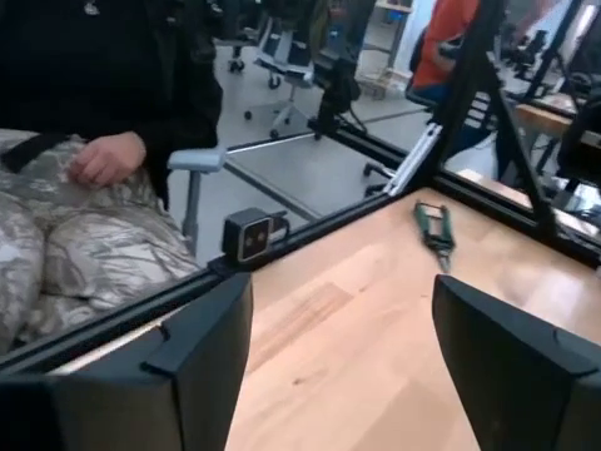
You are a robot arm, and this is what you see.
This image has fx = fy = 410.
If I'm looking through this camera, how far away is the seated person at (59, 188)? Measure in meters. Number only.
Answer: 0.685
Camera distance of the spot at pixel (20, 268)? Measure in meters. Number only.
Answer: 0.593
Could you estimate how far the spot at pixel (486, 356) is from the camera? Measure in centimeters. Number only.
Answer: 7.9
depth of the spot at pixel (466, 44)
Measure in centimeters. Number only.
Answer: 60.5
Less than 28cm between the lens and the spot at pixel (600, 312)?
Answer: no
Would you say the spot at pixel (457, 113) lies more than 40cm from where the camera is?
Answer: yes
